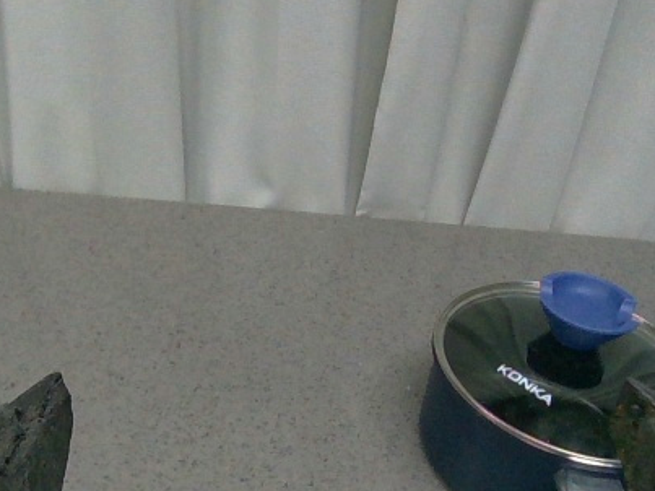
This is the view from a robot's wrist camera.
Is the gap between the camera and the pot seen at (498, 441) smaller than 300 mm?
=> no
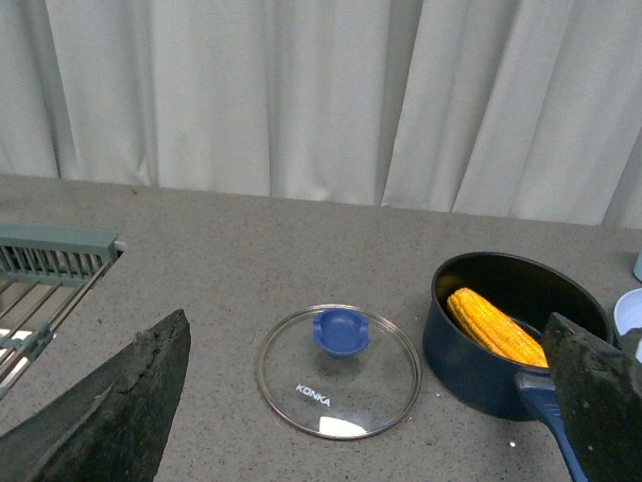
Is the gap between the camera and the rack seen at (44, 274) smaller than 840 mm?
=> yes
